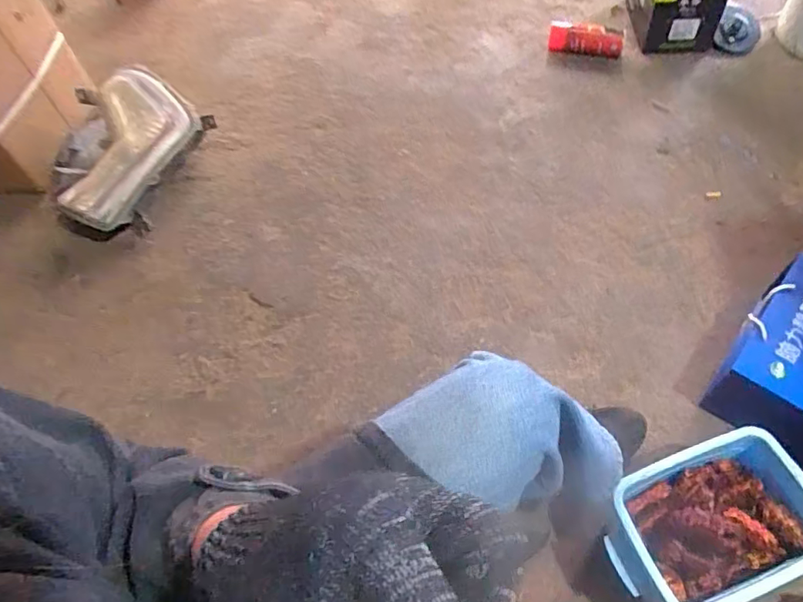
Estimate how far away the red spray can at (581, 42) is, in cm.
149.4
